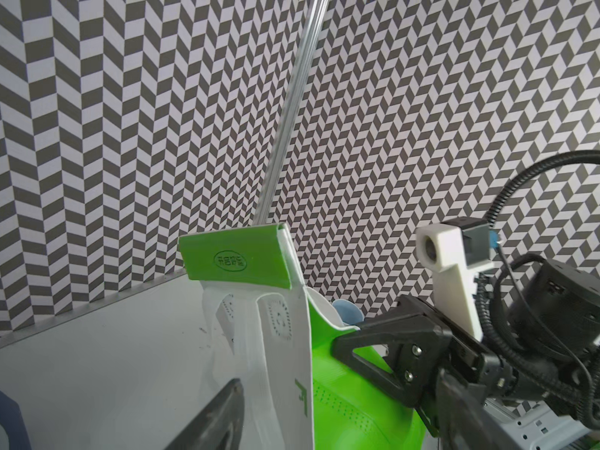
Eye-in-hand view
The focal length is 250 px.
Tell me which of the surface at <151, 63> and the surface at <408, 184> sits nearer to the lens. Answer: the surface at <151, 63>
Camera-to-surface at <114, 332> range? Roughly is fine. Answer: 51 centimetres
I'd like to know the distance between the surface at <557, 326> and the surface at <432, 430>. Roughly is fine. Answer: 12 centimetres
